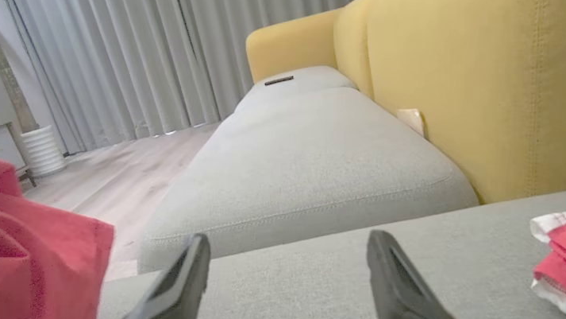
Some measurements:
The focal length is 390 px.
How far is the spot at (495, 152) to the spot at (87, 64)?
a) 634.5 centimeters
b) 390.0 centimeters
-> b) 390.0 centimeters
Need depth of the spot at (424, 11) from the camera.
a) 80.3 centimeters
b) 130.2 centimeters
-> a) 80.3 centimeters
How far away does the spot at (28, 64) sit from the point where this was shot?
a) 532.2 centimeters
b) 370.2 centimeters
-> b) 370.2 centimeters
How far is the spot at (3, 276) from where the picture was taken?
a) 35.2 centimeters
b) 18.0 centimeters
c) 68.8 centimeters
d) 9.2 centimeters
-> b) 18.0 centimeters
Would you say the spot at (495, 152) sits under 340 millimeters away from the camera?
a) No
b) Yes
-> a) No
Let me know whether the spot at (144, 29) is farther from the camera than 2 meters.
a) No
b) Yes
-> b) Yes
